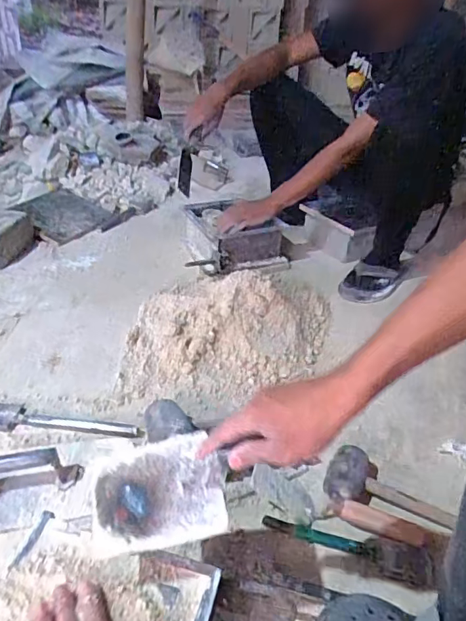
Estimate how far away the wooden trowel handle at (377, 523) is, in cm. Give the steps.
Endpoints: (335, 507), (426, 542)
Physical size ≈ 14.6 cm
Size in the image = √((426 - 335)² + (542 - 507)²) = 97 px
Focal length ≈ 480 px
Distance = focal length · physical size / size in the image = 480 · 14.6 / 97 = 72.2 cm
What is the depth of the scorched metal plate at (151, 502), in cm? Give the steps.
Endpoints: (92, 496), (224, 496)
Physical size ≈ 14.0 cm
Size in the image = 224 - 92 = 132 px
Distance = focal length · physical size / size in the image = 480 · 14.0 / 132 = 50.9 cm
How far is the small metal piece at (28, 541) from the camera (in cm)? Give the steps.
Endpoints: (51, 511), (8, 571)
Physical size ≈ 8.4 cm
Size in the image = √((51 - 8)² + (571 - 511)²) = 74 px
Distance = focal length · physical size / size in the image = 480 · 8.4 / 74 = 54.5 cm
